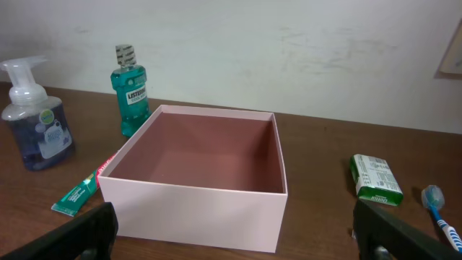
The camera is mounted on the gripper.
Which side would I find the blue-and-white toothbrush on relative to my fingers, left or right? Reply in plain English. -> For the blue-and-white toothbrush, it's right.
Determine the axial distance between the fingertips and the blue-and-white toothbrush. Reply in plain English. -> About 19.7 centimetres.
